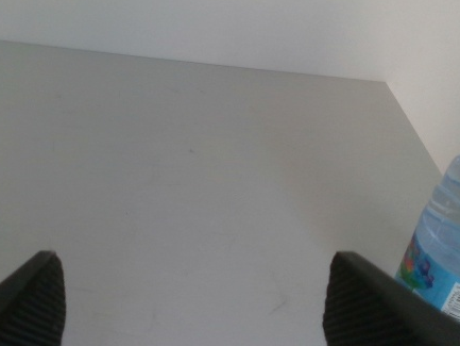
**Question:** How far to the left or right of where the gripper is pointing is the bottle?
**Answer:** 13.7 cm right

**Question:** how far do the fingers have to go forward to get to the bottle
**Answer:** around 11.2 cm

